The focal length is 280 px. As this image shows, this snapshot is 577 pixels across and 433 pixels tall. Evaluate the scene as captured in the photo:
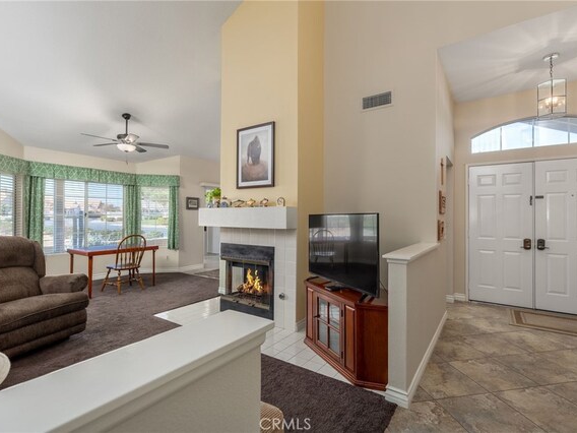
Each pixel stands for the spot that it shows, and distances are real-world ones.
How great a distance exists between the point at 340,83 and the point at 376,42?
0.58 meters

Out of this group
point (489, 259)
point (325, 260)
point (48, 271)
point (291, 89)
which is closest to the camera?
point (325, 260)

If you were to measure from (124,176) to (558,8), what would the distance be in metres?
7.29

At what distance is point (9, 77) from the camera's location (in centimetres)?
367

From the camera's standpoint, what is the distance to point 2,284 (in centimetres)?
288

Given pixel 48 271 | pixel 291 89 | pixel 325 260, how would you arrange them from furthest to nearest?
pixel 48 271 > pixel 291 89 > pixel 325 260

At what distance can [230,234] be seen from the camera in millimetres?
3718

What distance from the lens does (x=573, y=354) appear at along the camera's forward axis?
2.53 meters

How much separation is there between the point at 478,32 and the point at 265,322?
337 centimetres

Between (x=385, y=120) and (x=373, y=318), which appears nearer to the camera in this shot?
(x=373, y=318)

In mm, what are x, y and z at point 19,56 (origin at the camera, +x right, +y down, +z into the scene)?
(-3131, -1869, 3407)

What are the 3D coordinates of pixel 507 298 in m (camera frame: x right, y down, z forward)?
(3.05, 1.14, 3.85)

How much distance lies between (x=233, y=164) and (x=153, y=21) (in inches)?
72.8

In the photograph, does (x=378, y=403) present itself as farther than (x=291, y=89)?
No

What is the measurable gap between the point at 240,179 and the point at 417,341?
2605 mm

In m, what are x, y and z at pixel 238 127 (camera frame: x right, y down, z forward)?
(-0.64, -1.14, 3.66)

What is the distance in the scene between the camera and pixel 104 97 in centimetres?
425

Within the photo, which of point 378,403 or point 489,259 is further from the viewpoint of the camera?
point 489,259

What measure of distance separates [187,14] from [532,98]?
4.59 metres

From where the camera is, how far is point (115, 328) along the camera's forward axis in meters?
3.24

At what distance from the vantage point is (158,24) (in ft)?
11.2

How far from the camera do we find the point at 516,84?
3.58 meters

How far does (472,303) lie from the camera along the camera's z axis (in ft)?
13.2
